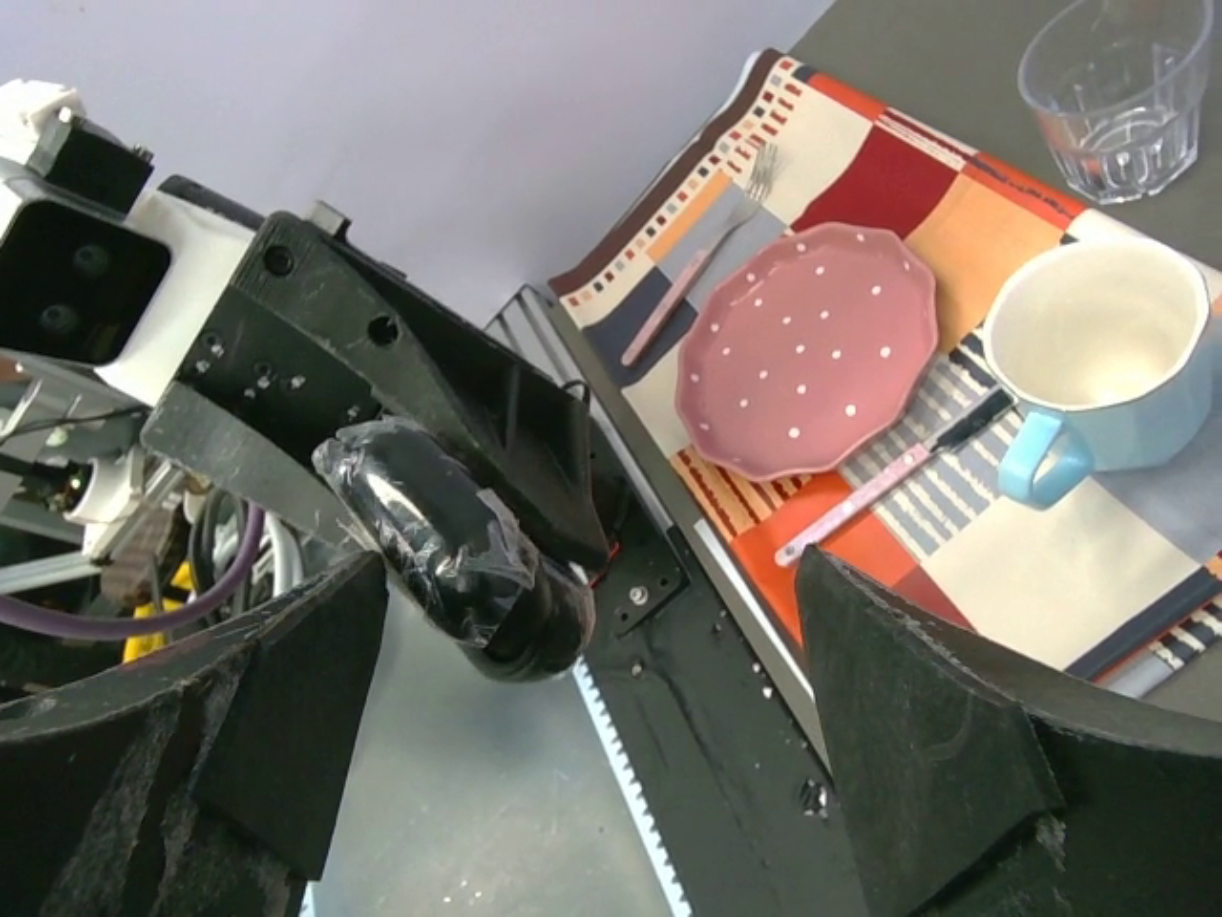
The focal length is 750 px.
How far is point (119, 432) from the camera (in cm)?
128.7
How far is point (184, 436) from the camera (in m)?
0.20
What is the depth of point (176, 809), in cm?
7.5
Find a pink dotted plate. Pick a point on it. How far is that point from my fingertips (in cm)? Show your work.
Where the fingertips would meet: pixel (592, 566), depth ≈ 14.9 cm
Pink dotted plate: pixel (808, 352), depth ≈ 52.4 cm
Ahead = object depth - fingertip depth = 52.4 - 14.9 = 37.5 cm
Right of the fingertips ≈ 14.2 cm
Down from the fingertips ≈ -9.9 cm
Straight-line distance = √(ahead² + right² + down²) = √(37.5² + 14.2² + (-9.9)²) = 41.3 cm
